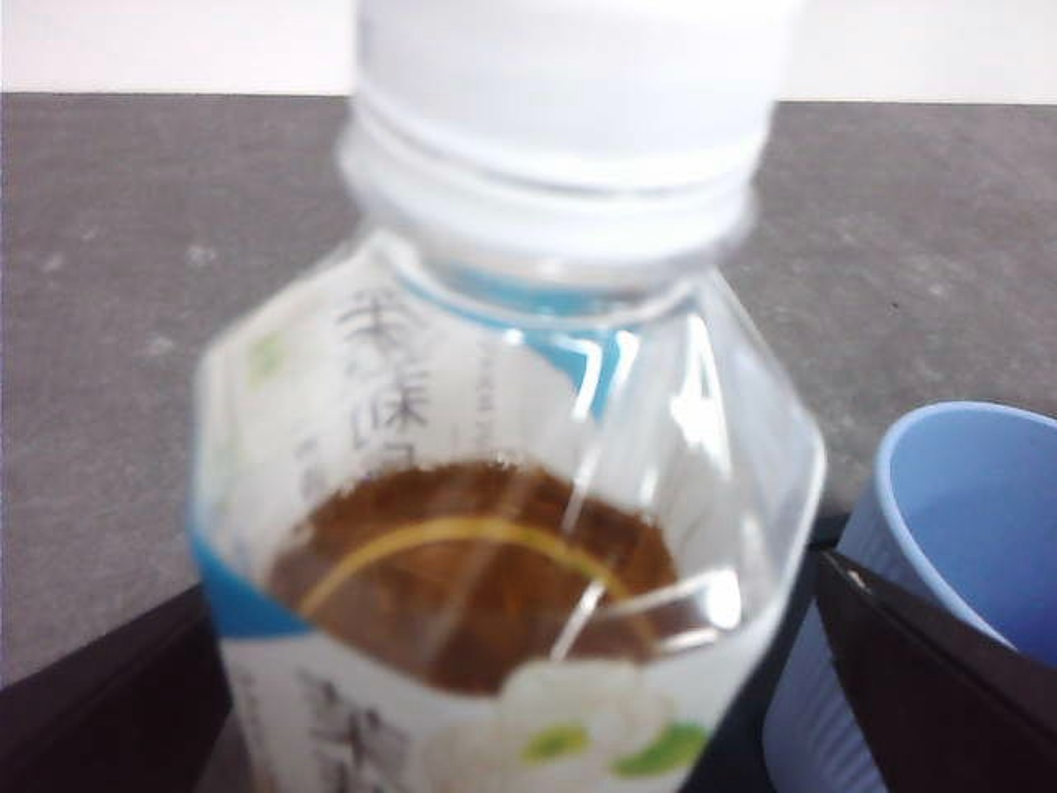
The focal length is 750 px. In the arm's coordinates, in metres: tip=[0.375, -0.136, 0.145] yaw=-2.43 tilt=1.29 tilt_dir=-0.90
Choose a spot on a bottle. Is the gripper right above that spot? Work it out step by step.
Bottle: pixel (514, 547)
Spot straight below the gripper: (534, 653)
Offset right in the picture ≈ -0.003 m
Offset up in the picture ≈ 0.037 m
Picture right, in the arm's axes = (cos(yaw), sin(yaw)) = (cos(-2.43), sin(-2.43)) = (-0.757, -0.653)
Picture up, in the arm's axes = (-sin(yaw), cos(yaw)) = (0.653, -0.757)
Move = offset right × picture right + offset up × picture up = -0.003 × (-0.757, -0.653) + 0.037 × (0.653, -0.757) = (0.026, -0.026) m
New position = tip + move = (0.375, -0.136) + (0.026, -0.026) = (0.401, -0.162) m
Length of the move = √(0.026² + (-0.026)²) = 0.037 m
Lined up (within 0.02 m)? 0.037 ≥ 0.02, so no
